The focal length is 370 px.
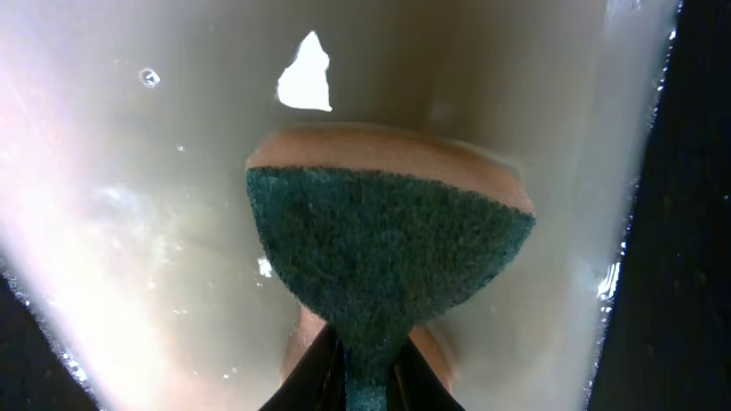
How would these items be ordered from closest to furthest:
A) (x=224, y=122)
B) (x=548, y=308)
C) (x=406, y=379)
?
(x=406, y=379) < (x=224, y=122) < (x=548, y=308)

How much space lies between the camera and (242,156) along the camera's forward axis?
0.090 metres

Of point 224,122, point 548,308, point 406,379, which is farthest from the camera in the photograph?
point 548,308

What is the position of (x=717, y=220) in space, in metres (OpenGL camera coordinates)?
(0.068, -0.003, -0.070)

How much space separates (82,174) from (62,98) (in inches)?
0.74

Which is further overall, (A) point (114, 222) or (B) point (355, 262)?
(A) point (114, 222)

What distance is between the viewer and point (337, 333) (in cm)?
8.0

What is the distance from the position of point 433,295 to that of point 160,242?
0.076 m

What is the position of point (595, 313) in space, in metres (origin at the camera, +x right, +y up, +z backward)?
(0.068, -0.032, -0.106)

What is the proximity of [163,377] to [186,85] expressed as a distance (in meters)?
0.103

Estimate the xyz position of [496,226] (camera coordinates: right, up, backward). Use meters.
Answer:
(0.025, -0.004, -0.069)

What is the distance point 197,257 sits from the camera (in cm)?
10.4

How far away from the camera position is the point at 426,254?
0.070 metres

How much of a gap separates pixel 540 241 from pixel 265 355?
0.300 feet

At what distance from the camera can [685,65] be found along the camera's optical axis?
71 mm

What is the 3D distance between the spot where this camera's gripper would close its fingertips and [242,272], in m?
0.039

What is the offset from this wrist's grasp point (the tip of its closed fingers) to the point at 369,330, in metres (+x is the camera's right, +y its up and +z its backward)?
(0.002, 0.009, 0.019)

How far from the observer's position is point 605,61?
77 mm

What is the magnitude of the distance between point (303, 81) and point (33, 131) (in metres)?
0.067

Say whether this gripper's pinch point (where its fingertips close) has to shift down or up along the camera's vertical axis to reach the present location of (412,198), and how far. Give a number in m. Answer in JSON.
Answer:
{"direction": "up", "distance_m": 0.036}

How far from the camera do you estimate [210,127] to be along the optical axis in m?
0.087

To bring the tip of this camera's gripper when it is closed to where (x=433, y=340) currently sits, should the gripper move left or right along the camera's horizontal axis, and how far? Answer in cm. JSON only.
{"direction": "right", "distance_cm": 2.2}

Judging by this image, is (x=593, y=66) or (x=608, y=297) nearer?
(x=593, y=66)

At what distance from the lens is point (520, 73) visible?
0.079 metres

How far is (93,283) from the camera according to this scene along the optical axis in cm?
10.9

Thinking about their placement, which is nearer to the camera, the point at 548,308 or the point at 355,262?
the point at 355,262

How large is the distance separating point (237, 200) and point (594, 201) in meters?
0.090
